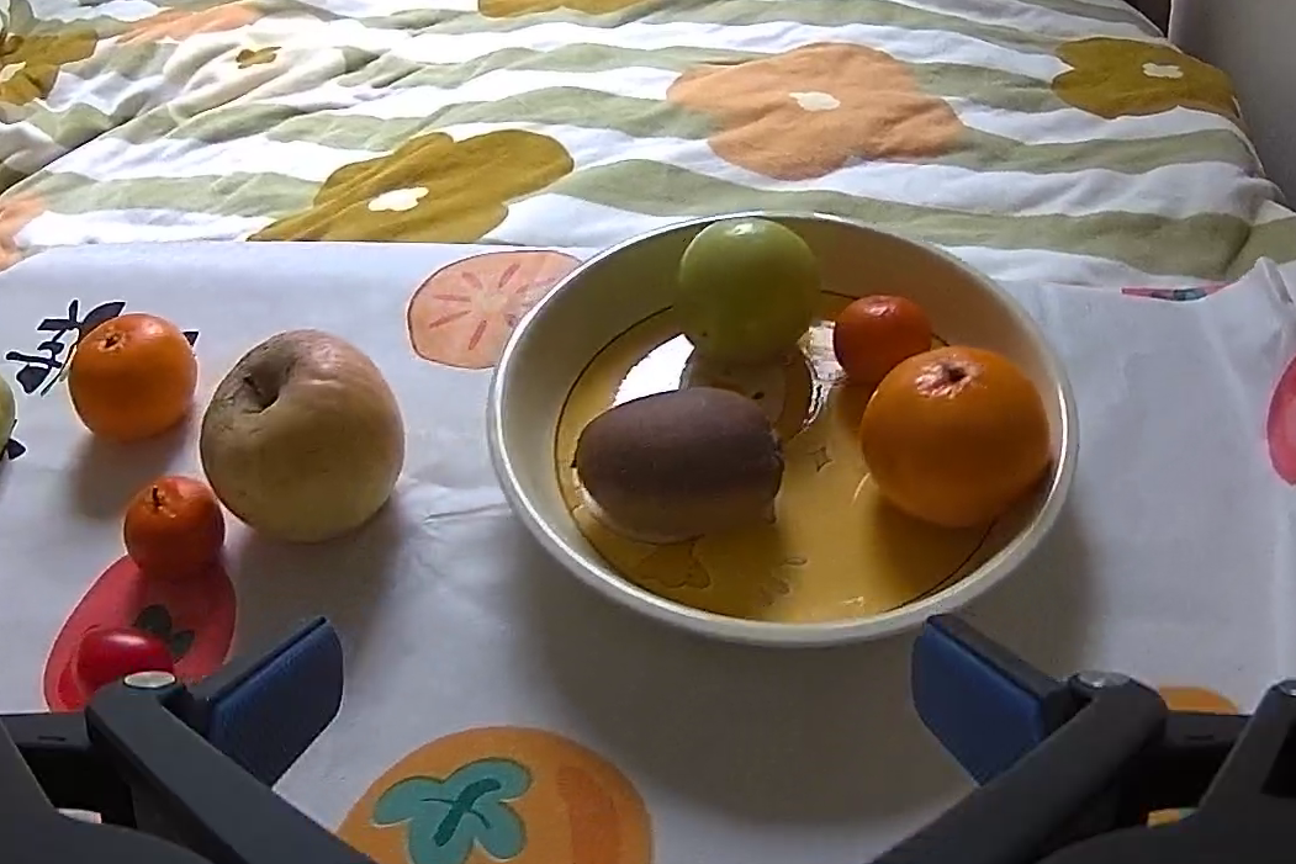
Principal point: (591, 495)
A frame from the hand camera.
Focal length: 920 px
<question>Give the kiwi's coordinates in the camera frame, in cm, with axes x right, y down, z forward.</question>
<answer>(1.9, 1.8, 28.1)</answer>
